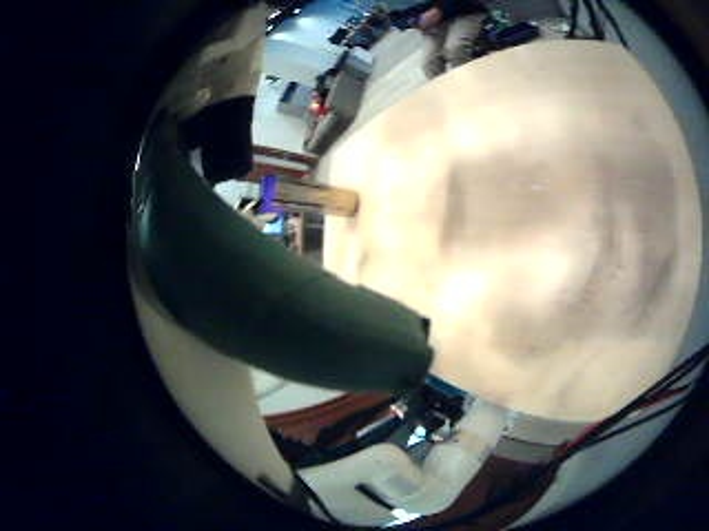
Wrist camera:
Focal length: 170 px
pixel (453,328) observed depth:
298 mm
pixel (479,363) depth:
254 mm
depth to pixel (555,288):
197 mm
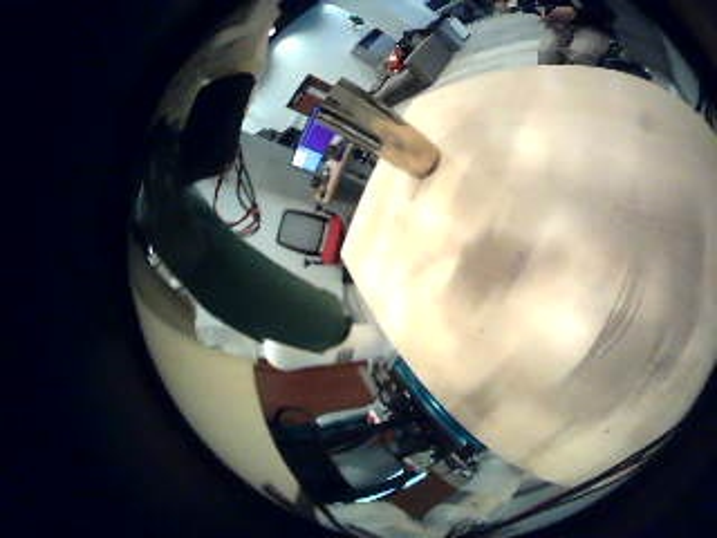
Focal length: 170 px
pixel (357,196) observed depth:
2374 mm
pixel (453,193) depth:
339 mm
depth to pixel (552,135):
220 mm
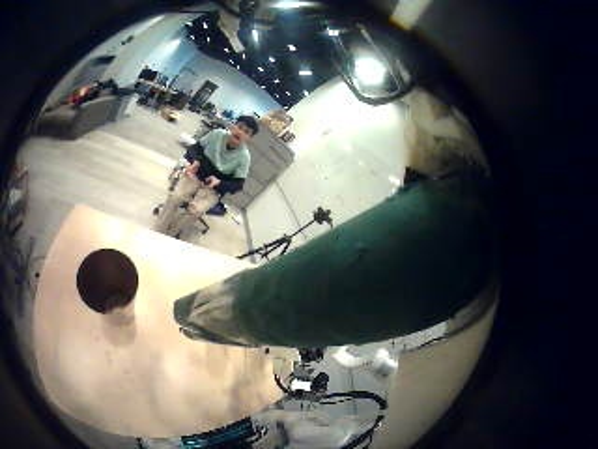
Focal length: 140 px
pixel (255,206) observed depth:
2386 mm
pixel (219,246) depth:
1779 mm
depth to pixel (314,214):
960 mm
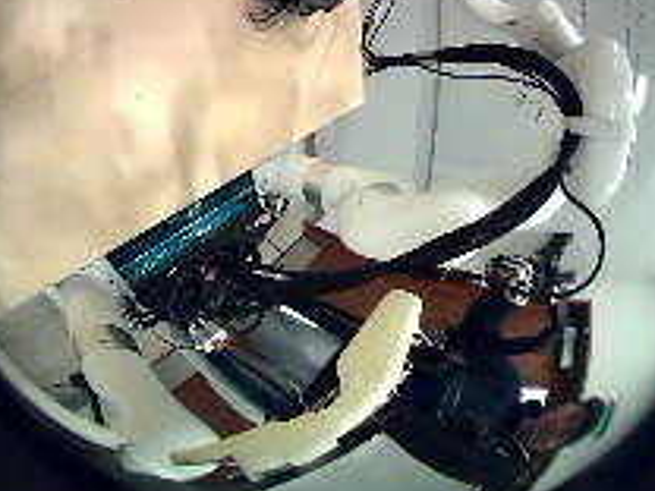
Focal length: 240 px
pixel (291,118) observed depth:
434 mm
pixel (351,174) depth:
396 mm
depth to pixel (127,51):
163 mm
